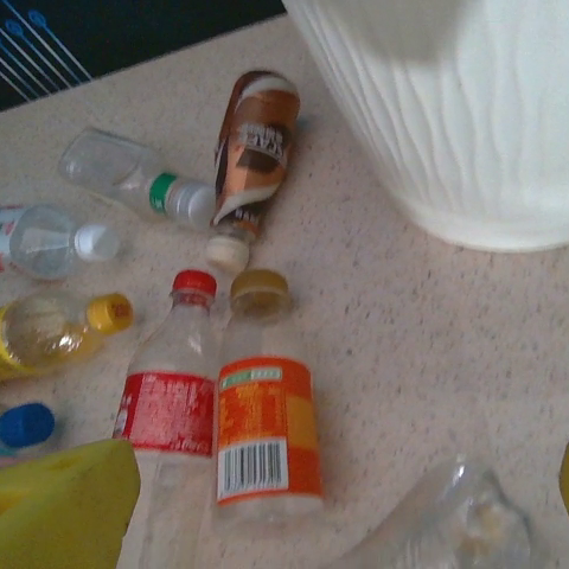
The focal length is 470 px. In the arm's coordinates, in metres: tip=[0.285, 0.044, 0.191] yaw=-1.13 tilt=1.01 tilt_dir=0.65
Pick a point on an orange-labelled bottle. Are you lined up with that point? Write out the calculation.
Orange-labelled bottle: pixel (264, 414)
Spot straight below the gripper: (457, 517)
Error right in the picture ≈ -0.087 m
Error up in the picture ≈ 0.048 m
Picture right, in the arm's axes = (cos(yaw), sin(yaw)) = (cos(-1.13), sin(-1.13)) = (0.427, -0.904)
Picture up, in the arm's axes = (-sin(yaw), cos(yaw)) = (0.904, 0.427)
Move = error right · picture right + error up · picture up = -0.087 · (0.427, -0.904) + 0.048 · (0.904, 0.427) = (0.006, 0.099) m
New position = tip + move = (0.285, 0.044) + (0.006, 0.099) = (0.291, 0.143) m
Distance to move = √(0.006² + 0.099²) = 0.099 m
Lined up (within 0.02 m)? 0.099 ≥ 0.02, so no
